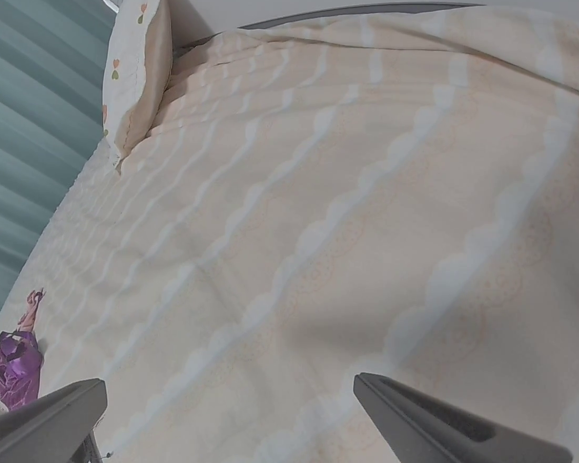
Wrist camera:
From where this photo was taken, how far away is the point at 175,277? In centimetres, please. 22.5 centimetres
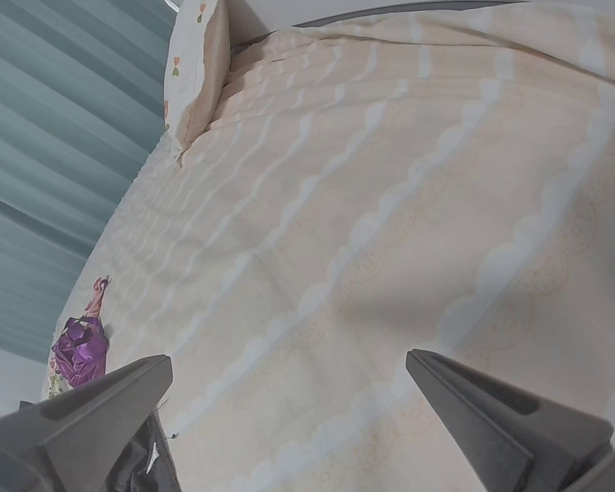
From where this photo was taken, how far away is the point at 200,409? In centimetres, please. 18.6 centimetres
